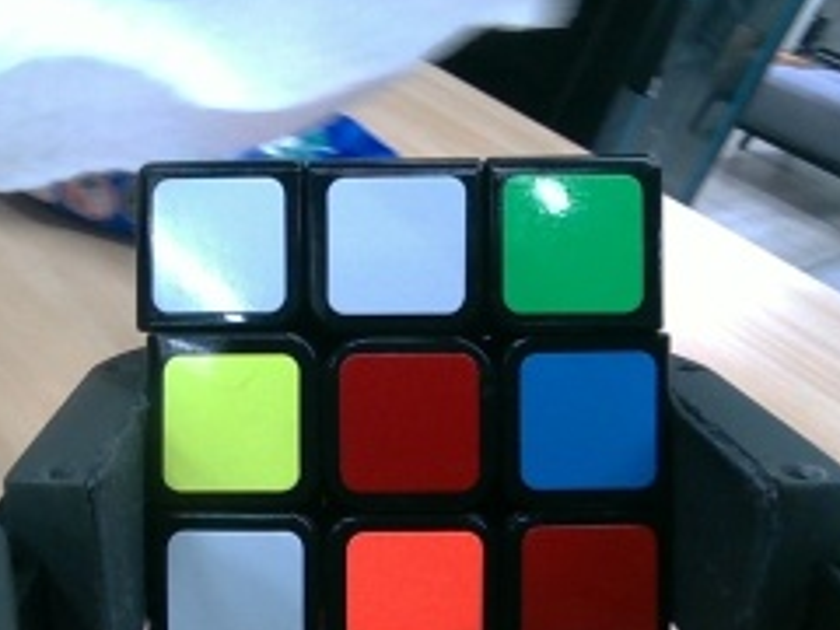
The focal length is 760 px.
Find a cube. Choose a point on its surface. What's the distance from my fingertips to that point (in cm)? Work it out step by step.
Where the fingertips would meet: pixel (390, 397), depth ≈ 11.2 cm
Cube: pixel (404, 414), depth ≈ 8.3 cm
Ahead = object depth - fingertip depth = 8.3 - 11.2 = -2.9 cm
Right of the fingertips ≈ -0.1 cm
Down from the fingertips ≈ 0.0 cm
Total distance = √(ahead² + right² + down²) = √((-2.9)² + (-0.1)² + 0.0²) = 2.9 cm
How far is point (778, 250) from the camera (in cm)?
248.6
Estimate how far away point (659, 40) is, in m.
1.375
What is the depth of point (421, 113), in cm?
52.6
